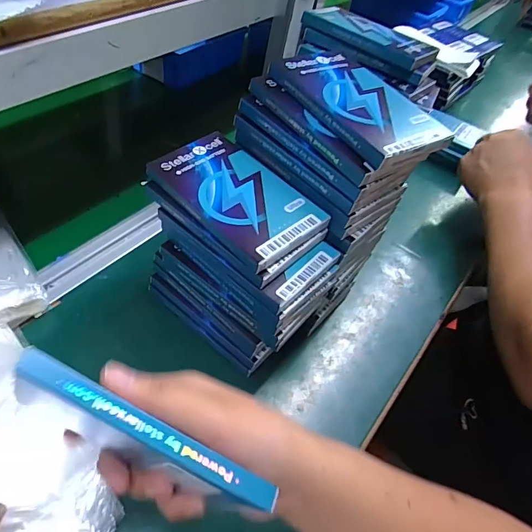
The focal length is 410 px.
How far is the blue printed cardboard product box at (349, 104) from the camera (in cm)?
32.4
